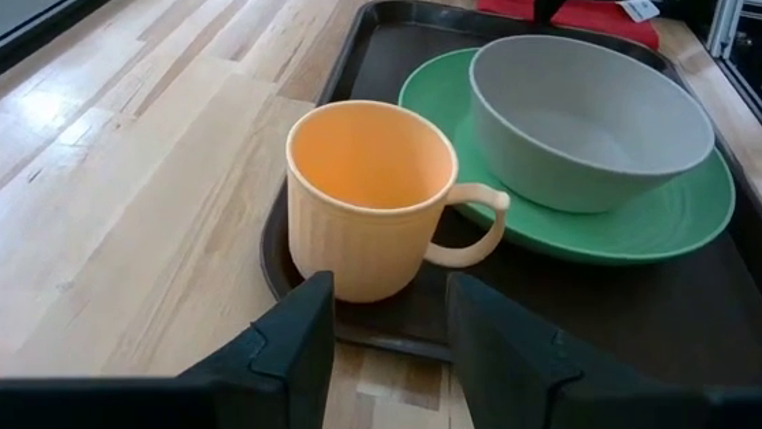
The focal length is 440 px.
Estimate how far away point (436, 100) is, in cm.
38.9
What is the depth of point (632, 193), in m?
0.281
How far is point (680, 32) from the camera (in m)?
0.608
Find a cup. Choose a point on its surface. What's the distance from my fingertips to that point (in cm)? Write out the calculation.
Where the fingertips would meet: pixel (398, 295), depth: about 11.0 cm
Cup: pixel (373, 187), depth: about 28.0 cm
Forward = object depth - fingertip depth = 28.0 - 11.0 = 17.0 cm
Right of the fingertips: about 0.0 cm
Down from the fingertips: about -3.8 cm
Distance = sqrt(forward^2 + right^2 + down^2) = sqrt(17.0^2 + 0.0^2 + (-3.8)^2) = 17.4 cm
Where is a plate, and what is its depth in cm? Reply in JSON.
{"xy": [673, 219], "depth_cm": 31.7}
